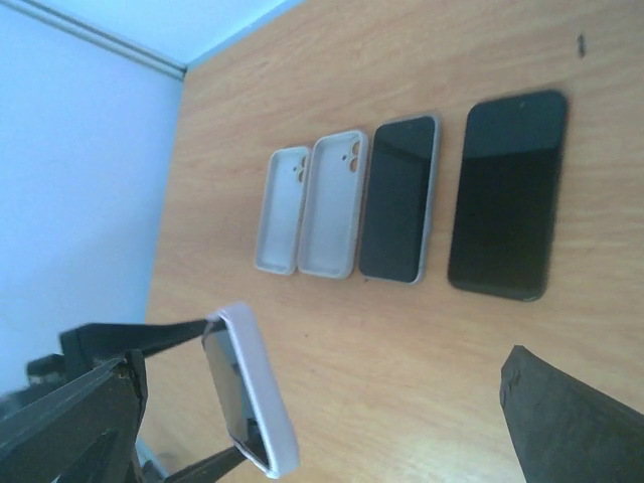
- With only rightward moves allowed in the camera's view, which of the dark phone near 506,194 or the grey-rimmed phone near 398,198 should be moved to close the gap between them?
[a] the dark phone
[b] the grey-rimmed phone
- b
- Shifting the dark phone near 506,194 which way, right or left in the camera view, would widen the horizontal gap between it and the grey-rimmed phone near 398,198?
[a] left
[b] right
- b
